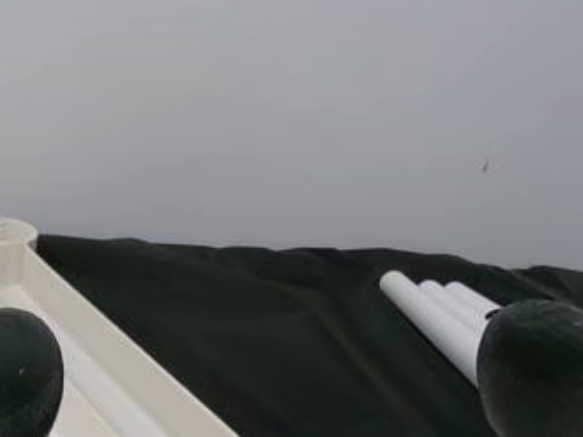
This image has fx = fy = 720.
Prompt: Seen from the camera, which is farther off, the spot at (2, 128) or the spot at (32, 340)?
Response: spot at (2, 128)

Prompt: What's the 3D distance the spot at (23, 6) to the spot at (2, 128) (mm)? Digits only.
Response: 93

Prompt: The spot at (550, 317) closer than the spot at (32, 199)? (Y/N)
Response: Y

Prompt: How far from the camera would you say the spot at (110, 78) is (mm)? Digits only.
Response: 565

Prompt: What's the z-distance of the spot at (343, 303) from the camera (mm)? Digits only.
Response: 571

